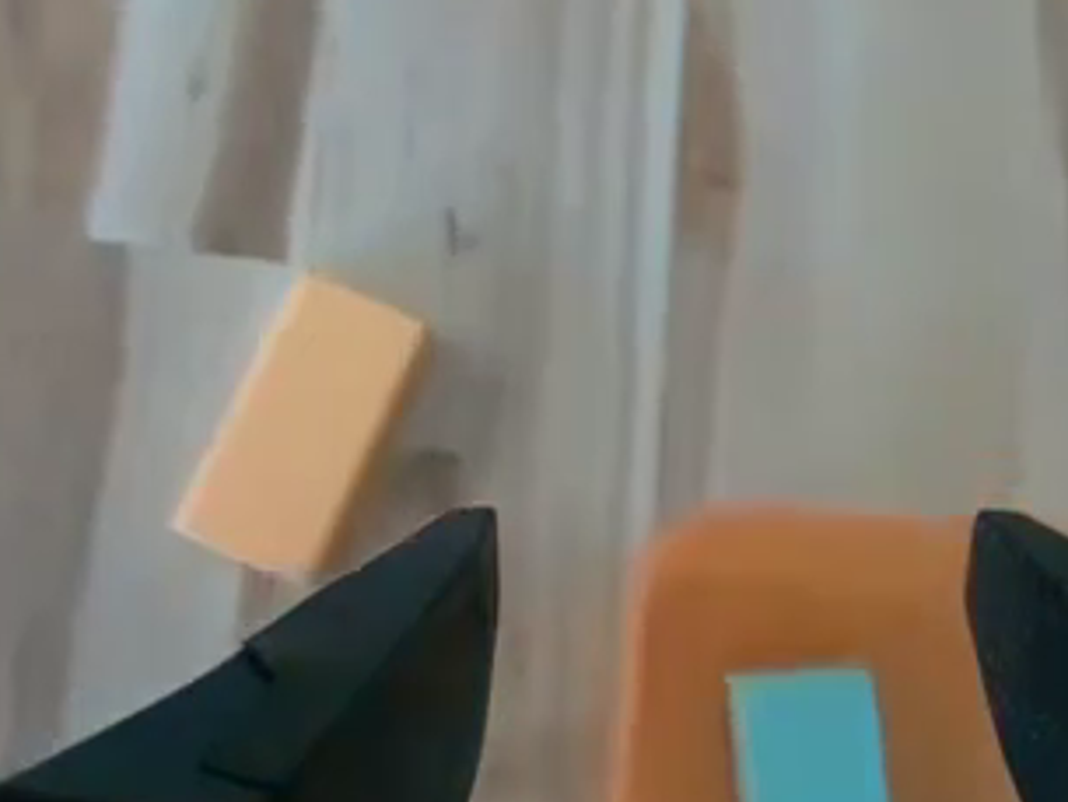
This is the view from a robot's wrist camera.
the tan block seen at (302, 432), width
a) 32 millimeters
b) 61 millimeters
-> a)
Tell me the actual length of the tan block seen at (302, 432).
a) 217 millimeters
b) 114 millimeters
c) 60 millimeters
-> c)
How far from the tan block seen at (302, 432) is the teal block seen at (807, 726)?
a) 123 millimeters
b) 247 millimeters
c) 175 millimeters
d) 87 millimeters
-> a)
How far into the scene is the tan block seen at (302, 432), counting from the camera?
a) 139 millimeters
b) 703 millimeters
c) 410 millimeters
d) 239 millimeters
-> d)
